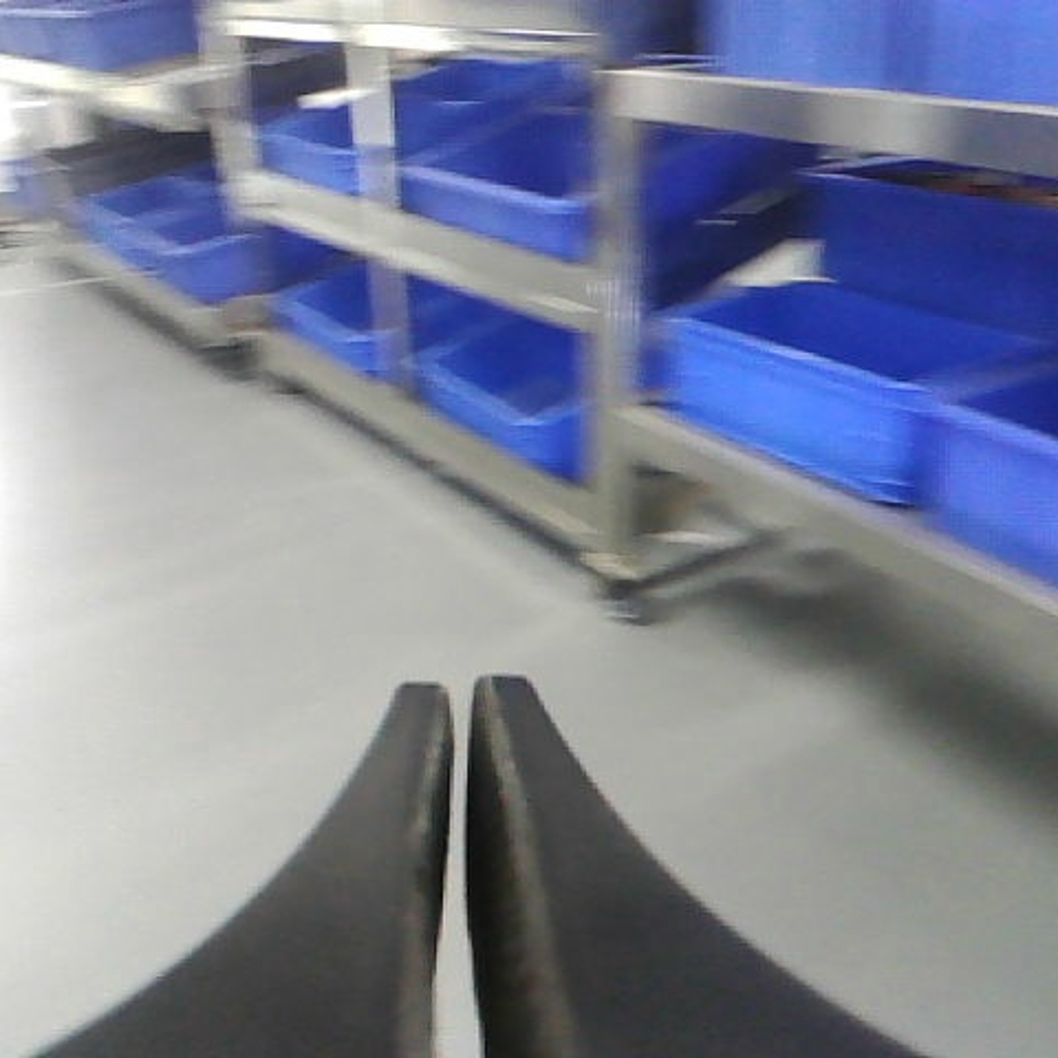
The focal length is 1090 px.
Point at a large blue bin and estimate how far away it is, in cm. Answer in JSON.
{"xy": [1012, 265], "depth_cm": 143.8}
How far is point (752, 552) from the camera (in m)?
1.99
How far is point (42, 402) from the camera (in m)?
2.83
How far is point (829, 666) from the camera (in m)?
1.68
